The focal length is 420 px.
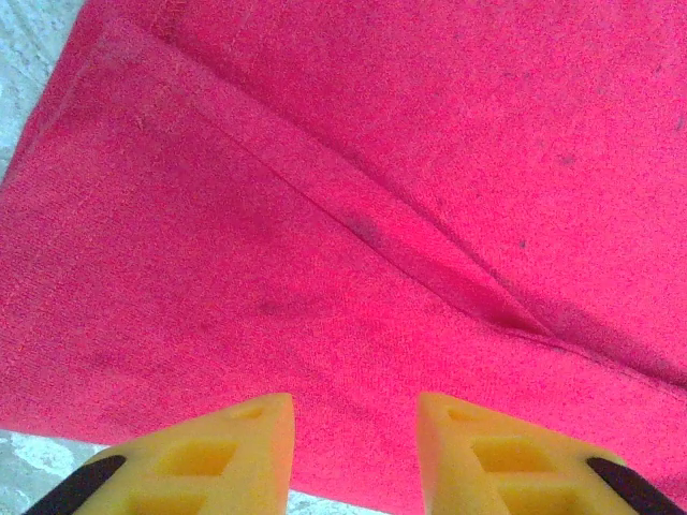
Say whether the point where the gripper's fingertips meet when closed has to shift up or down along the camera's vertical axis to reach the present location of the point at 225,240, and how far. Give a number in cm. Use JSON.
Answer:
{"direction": "up", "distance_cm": 4.0}

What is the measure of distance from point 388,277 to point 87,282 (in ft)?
0.30

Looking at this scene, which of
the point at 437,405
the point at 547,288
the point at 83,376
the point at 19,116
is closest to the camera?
the point at 437,405

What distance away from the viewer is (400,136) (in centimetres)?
13.1

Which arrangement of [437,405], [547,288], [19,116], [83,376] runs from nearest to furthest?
[437,405]
[19,116]
[83,376]
[547,288]

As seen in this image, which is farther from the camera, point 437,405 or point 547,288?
point 547,288

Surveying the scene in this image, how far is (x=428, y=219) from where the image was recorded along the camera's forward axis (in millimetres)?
142

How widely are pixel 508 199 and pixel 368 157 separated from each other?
0.177 feet

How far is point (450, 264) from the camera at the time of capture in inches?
5.83

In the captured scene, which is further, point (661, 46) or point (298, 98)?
point (661, 46)

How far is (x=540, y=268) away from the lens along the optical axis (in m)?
0.16

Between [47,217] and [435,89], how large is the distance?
0.12 m

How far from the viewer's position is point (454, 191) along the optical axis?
14.1cm

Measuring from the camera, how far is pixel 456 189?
5.56 inches

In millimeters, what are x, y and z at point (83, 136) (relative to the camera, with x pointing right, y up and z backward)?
(-70, 32, -110)

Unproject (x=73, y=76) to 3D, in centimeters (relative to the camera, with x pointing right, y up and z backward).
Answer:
(-6.9, 4.6, -10.5)

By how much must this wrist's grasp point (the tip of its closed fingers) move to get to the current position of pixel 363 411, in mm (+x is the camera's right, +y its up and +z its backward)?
(4, -23, -65)

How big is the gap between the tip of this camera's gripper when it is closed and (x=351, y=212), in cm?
6.4

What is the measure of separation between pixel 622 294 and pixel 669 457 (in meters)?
0.10

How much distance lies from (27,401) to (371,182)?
12.7cm

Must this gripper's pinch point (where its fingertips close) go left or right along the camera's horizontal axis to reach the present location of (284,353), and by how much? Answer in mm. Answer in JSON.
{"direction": "left", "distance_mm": 23}

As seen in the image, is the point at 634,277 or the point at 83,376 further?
the point at 634,277

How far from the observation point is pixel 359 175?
130mm

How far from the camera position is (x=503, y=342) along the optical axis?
0.16 m

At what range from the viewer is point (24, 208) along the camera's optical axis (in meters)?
0.11

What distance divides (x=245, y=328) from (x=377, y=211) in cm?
5.7

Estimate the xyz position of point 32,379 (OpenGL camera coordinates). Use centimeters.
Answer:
(-9.7, -3.7, -12.7)
